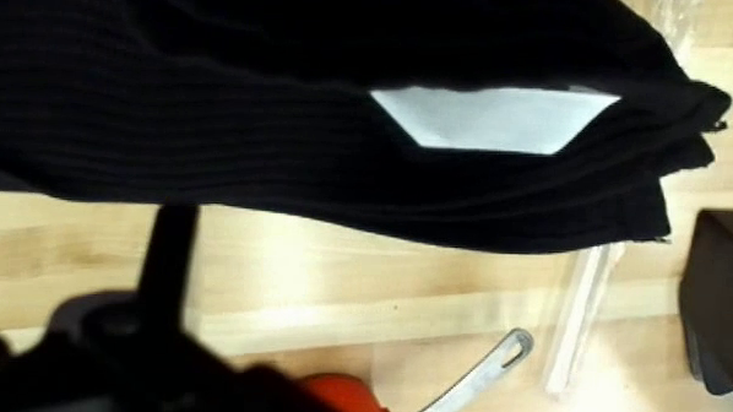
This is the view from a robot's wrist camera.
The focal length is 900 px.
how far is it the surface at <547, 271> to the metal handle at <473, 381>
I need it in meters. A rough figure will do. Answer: 0.07m.
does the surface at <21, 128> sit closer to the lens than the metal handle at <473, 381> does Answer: Yep.
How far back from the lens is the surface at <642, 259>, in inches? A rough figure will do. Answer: 19in.
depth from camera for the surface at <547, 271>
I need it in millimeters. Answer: 457mm.
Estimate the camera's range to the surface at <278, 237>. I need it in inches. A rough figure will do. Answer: 15in.
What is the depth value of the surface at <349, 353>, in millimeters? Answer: 443mm.
